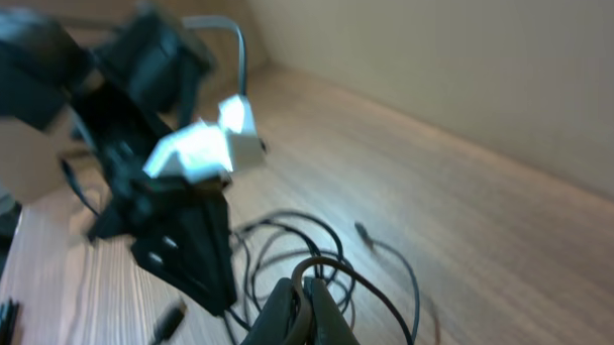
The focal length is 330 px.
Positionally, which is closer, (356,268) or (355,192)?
(356,268)

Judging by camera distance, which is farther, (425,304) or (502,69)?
(502,69)

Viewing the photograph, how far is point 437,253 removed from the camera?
0.372 m

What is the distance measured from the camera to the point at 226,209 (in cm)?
25.3

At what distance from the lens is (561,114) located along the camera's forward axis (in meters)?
0.343

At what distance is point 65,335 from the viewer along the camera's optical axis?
1.551ft

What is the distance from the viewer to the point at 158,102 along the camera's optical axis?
24.8 centimetres

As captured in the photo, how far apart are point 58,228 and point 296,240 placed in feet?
1.921

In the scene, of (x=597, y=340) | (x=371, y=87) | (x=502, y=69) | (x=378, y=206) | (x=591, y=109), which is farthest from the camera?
(x=371, y=87)

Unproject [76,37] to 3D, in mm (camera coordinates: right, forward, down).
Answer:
(-541, 754, -316)

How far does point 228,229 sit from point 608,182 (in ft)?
1.278

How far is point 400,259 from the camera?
383 millimetres

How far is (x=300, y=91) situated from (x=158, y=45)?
1.822 ft

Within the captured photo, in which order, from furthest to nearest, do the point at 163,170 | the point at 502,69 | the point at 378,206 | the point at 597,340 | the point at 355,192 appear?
1. the point at 355,192
2. the point at 378,206
3. the point at 502,69
4. the point at 597,340
5. the point at 163,170

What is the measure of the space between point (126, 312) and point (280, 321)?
0.502m

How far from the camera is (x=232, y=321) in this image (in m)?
0.397

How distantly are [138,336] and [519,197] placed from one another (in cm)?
51.2

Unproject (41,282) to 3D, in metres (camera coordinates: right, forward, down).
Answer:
(-0.483, 0.583, 0.201)

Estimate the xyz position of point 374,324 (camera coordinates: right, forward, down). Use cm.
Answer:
(7.0, 33.9, 15.8)

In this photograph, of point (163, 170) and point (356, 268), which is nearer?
point (163, 170)

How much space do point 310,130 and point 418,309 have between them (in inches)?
15.50

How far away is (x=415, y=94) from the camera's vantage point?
523 millimetres

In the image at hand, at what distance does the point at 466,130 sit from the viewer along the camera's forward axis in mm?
475
